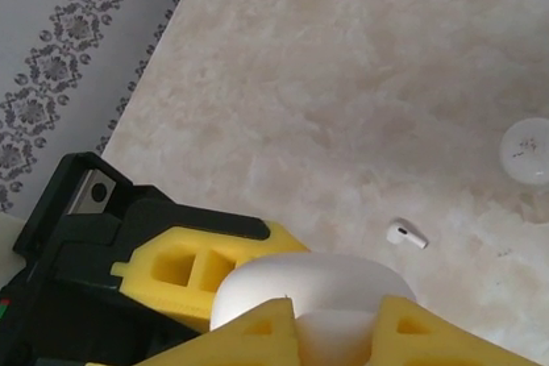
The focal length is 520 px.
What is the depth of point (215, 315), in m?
0.108
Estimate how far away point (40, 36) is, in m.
0.624
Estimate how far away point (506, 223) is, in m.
0.371
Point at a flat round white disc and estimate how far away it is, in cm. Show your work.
Position in the image: (535, 149)
Edges: (535, 117), (535, 184)
Size in the image = 184 - 117 = 67 px
Physical size ≈ 4.9 cm
Distance = focal length * physical size / size in the image = 520 * 4.9 / 67 = 38.0 cm
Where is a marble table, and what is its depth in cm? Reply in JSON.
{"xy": [465, 11], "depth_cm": 46.0}
